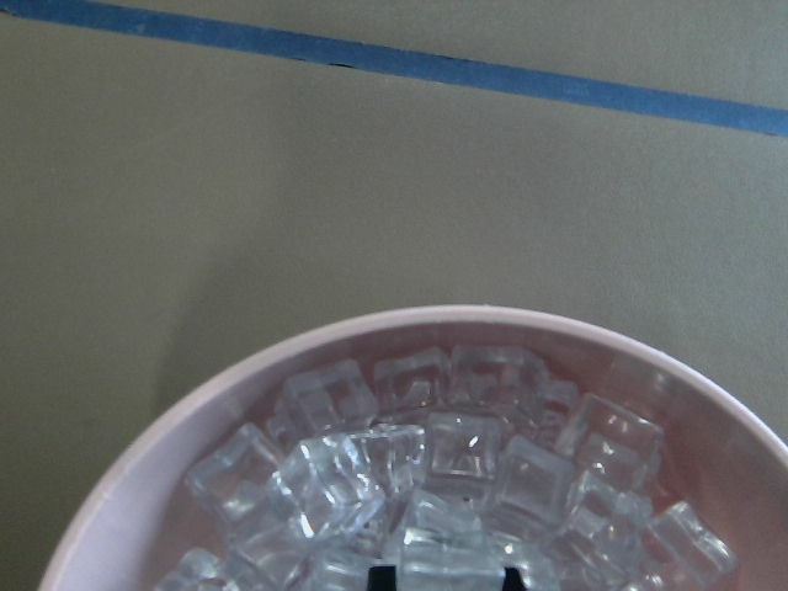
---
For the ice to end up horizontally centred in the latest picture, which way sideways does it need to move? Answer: left
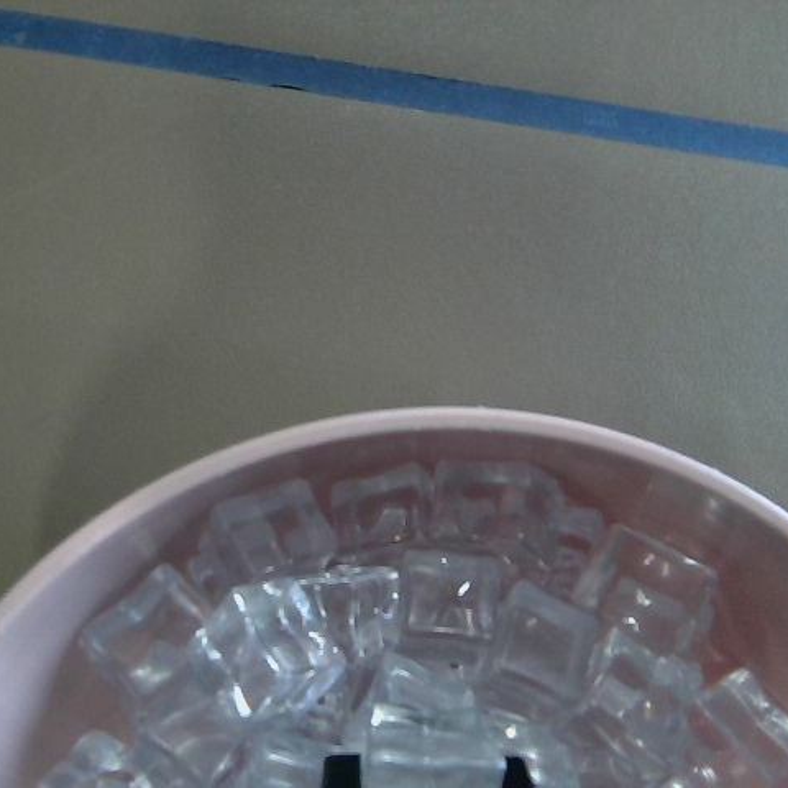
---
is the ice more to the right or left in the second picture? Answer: right
